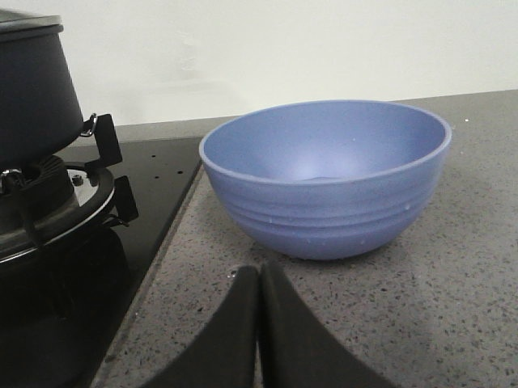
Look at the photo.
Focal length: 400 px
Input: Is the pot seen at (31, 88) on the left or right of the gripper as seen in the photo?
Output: left
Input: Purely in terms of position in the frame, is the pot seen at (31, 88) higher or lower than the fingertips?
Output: higher
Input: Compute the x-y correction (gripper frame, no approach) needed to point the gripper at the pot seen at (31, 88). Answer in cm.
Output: 15.2 centimetres to the left / 3.8 centimetres up
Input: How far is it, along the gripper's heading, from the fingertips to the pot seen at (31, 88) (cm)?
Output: 17.7 centimetres
